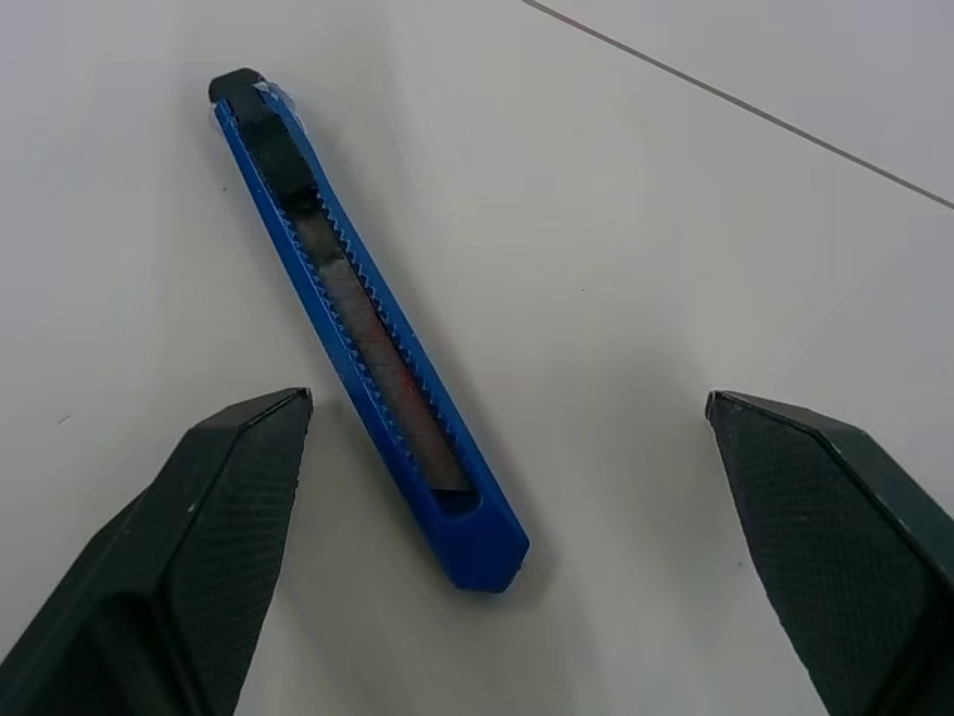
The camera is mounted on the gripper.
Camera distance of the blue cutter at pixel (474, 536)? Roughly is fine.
9 cm
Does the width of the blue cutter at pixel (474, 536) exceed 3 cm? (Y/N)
N
